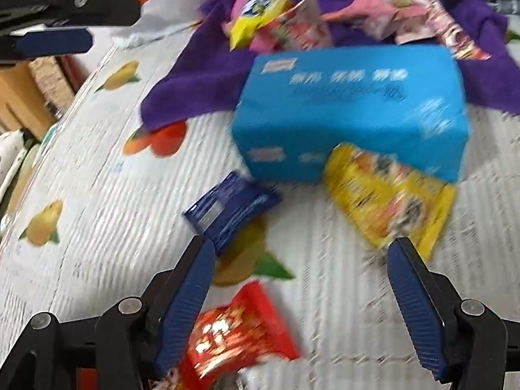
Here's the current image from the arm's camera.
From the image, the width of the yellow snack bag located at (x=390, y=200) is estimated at 4.7 centimetres.
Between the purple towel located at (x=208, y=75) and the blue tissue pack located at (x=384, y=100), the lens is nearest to the blue tissue pack.
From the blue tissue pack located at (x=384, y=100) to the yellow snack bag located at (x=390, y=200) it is 6.1 centimetres.
